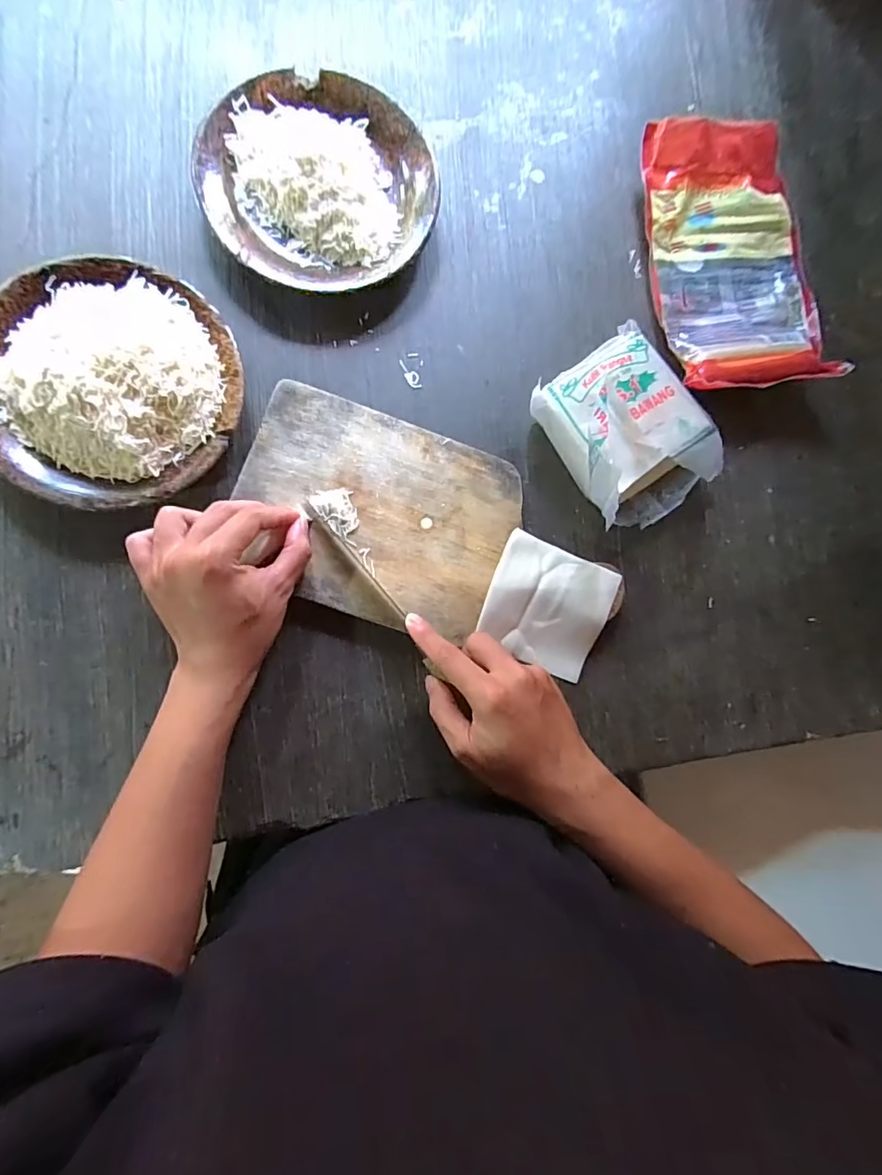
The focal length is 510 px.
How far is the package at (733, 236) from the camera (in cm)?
46.0
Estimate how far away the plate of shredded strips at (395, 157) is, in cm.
41.3
